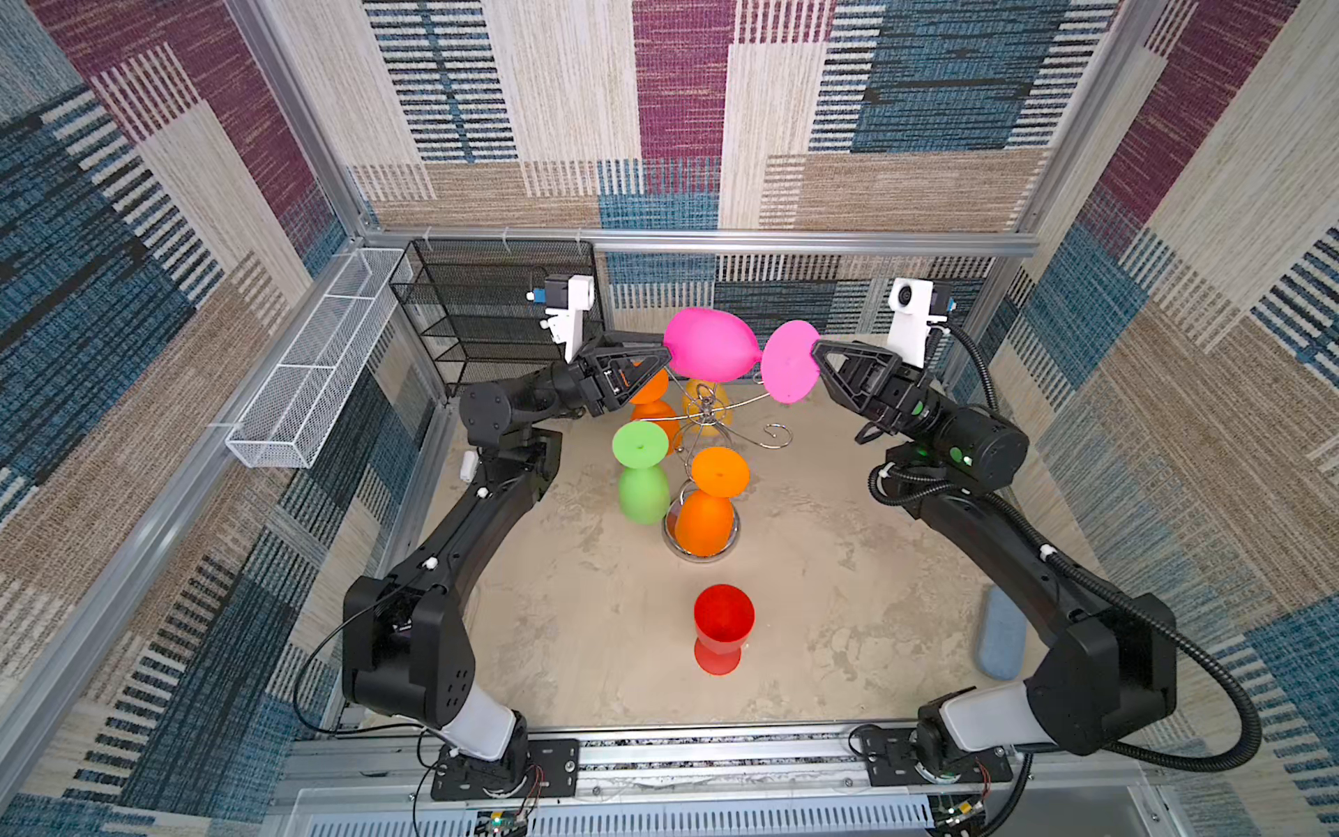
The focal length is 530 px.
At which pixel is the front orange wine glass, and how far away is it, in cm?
(704, 524), 73.0 cm
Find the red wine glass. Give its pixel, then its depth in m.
(724, 615), 0.808 m
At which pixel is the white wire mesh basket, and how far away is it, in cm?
(291, 416), 72.0 cm
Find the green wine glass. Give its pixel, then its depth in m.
(644, 495), 0.775 m
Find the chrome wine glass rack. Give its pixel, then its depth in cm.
(704, 557), 96.5 cm
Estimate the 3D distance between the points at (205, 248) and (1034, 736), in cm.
107.1
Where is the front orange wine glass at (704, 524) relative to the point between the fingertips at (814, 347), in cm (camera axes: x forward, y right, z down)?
23.1, -9.1, 20.7
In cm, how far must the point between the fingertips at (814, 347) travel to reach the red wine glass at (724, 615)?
47.6
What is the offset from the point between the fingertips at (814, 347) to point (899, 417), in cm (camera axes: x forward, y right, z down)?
-0.3, 7.8, 6.6
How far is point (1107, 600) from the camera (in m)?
0.441
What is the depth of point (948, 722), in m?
0.643
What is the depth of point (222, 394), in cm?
66.7
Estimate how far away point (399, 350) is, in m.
1.097
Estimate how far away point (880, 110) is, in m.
0.824
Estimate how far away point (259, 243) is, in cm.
73.3
